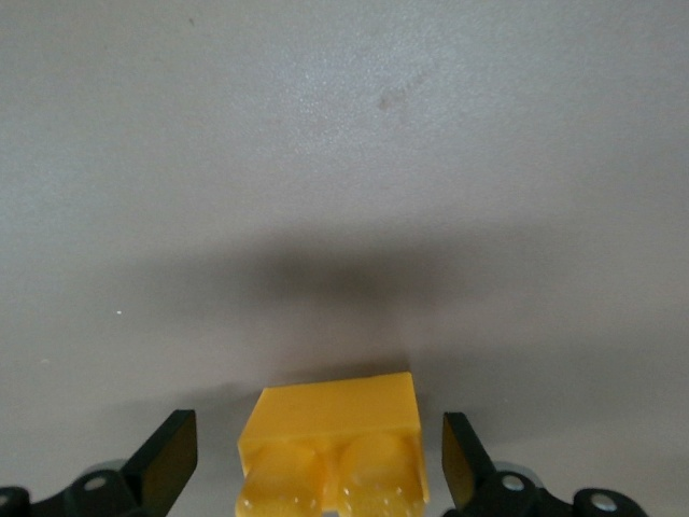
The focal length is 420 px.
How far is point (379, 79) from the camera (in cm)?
14.9
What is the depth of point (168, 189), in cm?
16.0
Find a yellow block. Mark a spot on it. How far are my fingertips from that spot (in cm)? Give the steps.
Where the fingertips would meet: at (321, 421), depth ~ 16.4 cm
Yellow block: at (324, 446), depth ~ 13.6 cm
Forward = object depth - fingertip depth = 13.6 - 16.4 = -2.8 cm
Right of the fingertips ~ 0.3 cm
Down from the fingertips ~ -0.2 cm
Straight-line distance = sqrt(forward**2 + right**2 + down**2) = sqrt((-2.8)**2 + 0.3**2 + (-0.2)**2) = 2.8 cm
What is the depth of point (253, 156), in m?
0.156
